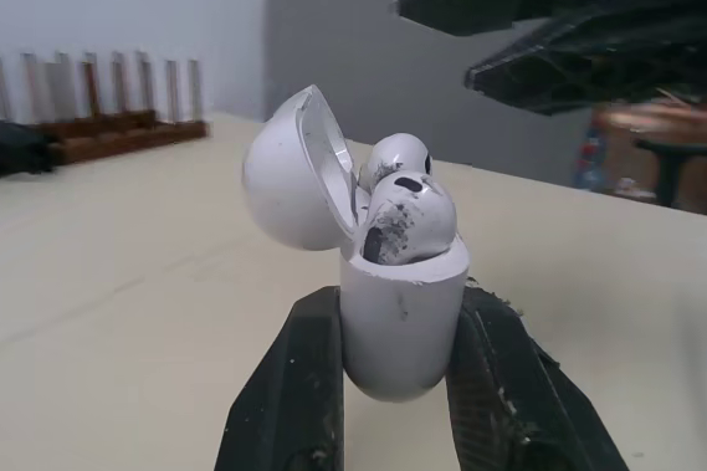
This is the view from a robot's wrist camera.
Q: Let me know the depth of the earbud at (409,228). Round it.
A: approximately 7 centimetres
